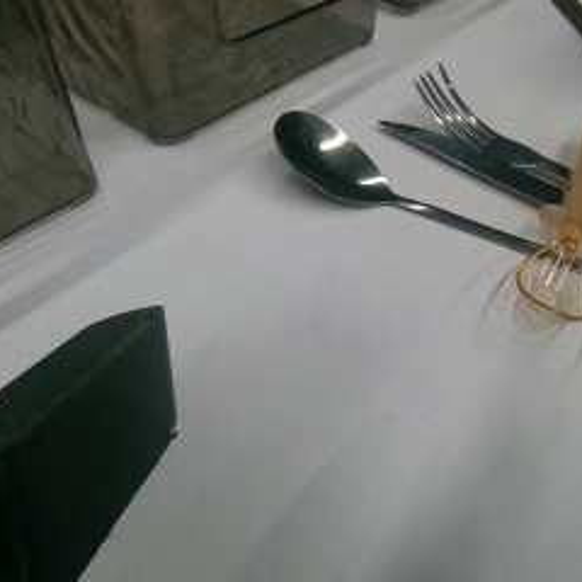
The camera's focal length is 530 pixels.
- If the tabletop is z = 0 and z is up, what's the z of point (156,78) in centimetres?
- 3 cm
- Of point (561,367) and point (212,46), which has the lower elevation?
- point (561,367)
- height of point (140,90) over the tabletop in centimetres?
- 2 cm
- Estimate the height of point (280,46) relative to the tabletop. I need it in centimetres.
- 2 cm
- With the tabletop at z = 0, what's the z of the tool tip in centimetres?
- 5 cm
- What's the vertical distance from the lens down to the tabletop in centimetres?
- 14 cm
